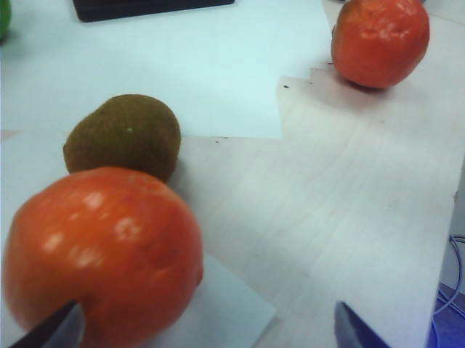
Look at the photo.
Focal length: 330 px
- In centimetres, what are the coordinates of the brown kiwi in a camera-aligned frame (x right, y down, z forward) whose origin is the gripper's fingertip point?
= -5.1, -5.8, 7.8
